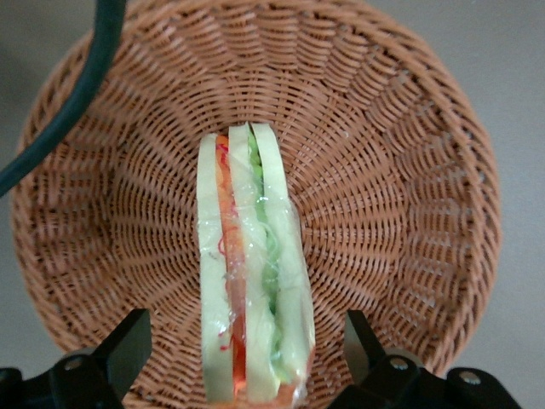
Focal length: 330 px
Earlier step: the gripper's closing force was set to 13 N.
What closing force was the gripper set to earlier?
13 N
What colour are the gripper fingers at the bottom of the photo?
The gripper fingers are black.
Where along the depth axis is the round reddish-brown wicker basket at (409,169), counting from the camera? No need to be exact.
8 inches
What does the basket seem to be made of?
Woven wicker
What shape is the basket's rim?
Roughly round
